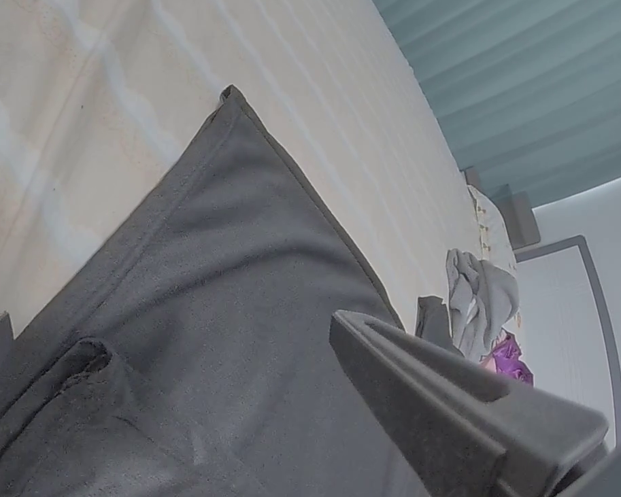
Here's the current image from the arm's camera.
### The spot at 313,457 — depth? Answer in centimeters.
24.4 cm.

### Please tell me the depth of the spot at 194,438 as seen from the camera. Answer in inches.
6.3 in.

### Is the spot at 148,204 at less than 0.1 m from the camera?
No.

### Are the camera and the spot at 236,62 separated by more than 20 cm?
Yes.

